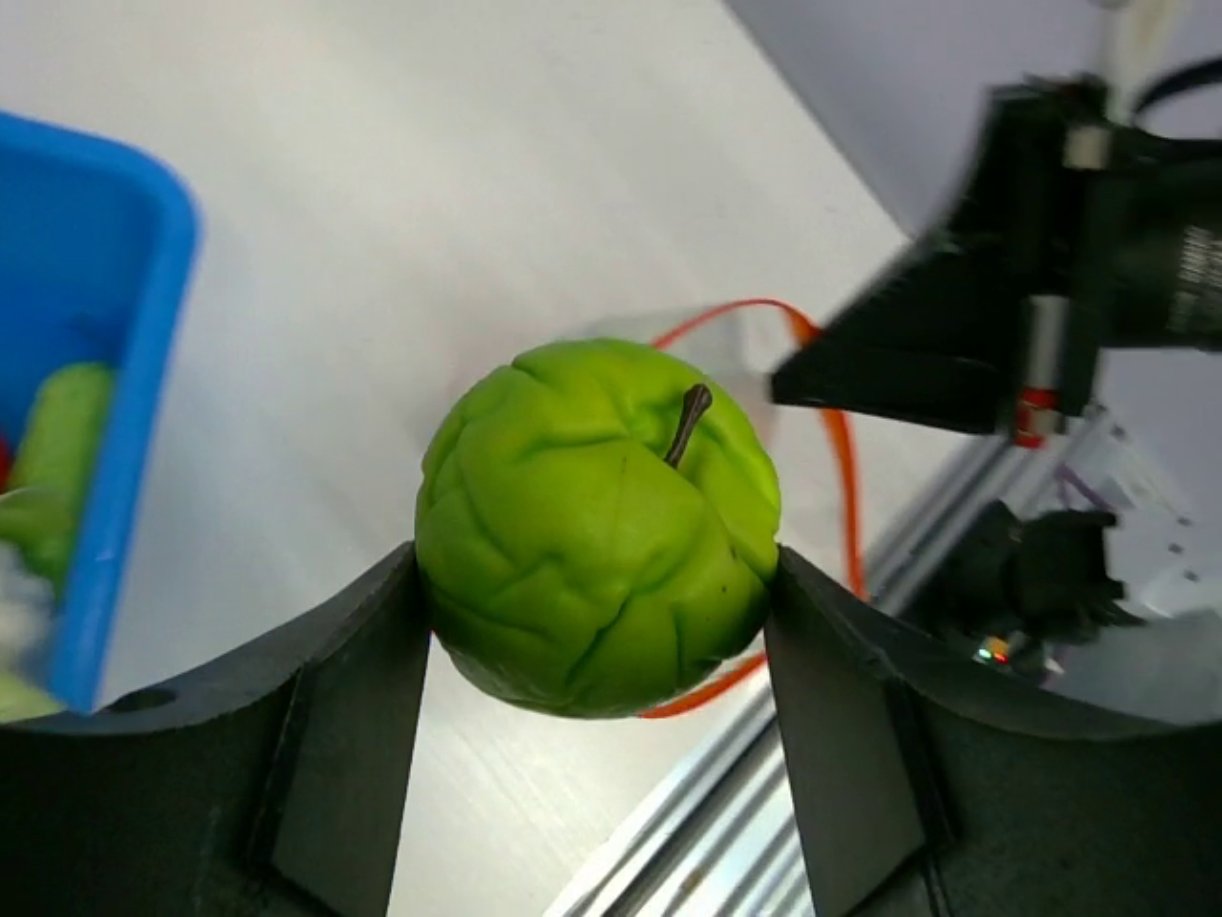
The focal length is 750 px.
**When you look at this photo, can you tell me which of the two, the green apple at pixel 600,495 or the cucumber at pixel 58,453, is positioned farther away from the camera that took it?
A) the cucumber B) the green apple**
A

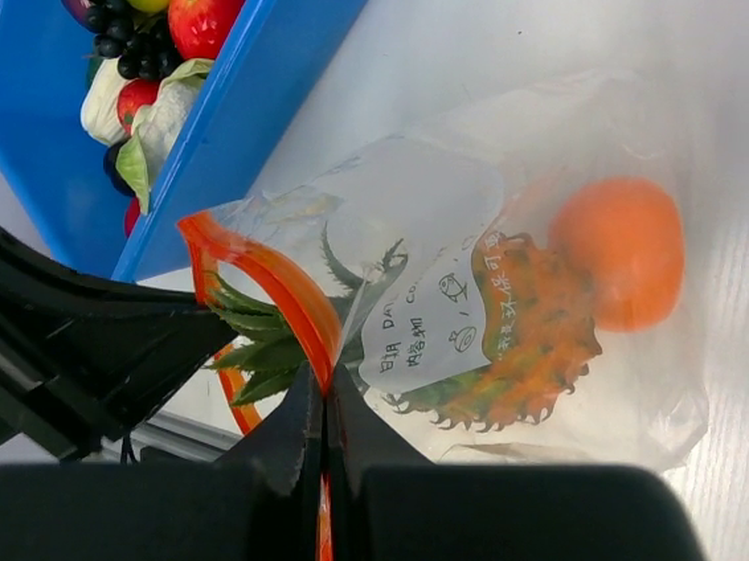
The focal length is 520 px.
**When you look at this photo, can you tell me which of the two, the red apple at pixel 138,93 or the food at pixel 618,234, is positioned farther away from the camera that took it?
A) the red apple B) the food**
A

